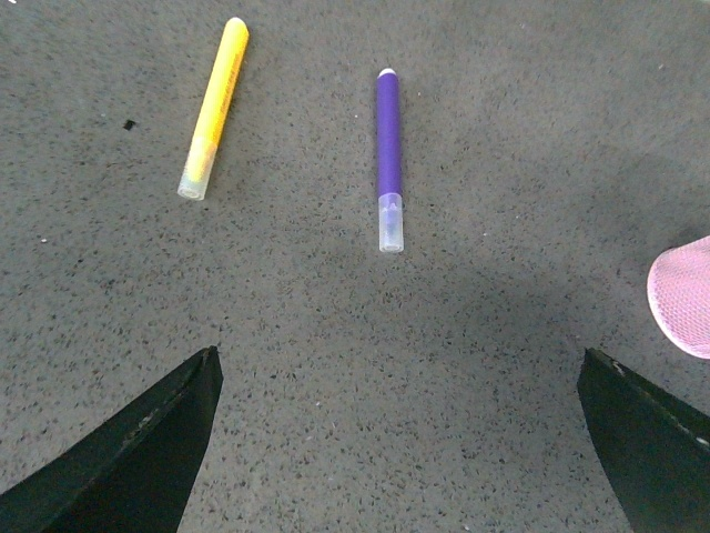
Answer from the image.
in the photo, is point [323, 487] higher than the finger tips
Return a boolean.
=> false
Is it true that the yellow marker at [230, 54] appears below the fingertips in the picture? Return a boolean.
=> false
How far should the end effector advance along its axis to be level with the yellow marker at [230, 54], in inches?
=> 9.8 in
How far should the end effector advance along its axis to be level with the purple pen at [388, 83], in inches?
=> 10.0 in
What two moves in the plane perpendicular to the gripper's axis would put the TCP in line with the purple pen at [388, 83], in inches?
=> right by 0.6 in and up by 1.2 in
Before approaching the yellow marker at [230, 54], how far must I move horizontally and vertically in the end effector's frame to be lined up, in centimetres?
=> left by 9.2 cm and up by 4.9 cm
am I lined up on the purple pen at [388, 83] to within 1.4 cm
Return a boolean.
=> false
